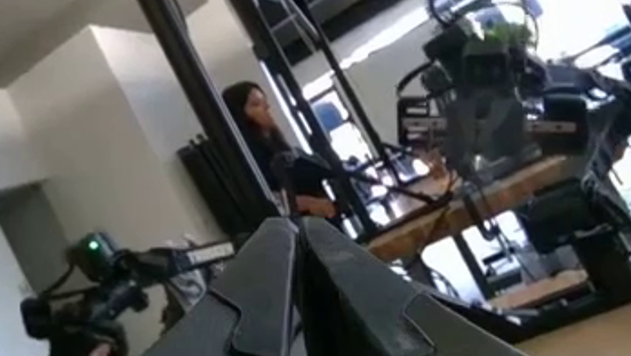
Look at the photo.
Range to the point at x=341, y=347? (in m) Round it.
0.08 meters
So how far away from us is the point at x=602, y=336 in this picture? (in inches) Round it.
28 inches
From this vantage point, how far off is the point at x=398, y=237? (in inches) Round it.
82 inches
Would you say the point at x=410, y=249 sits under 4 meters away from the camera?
yep
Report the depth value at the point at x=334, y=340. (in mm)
83 millimeters
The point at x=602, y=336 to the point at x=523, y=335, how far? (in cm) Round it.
11 centimeters
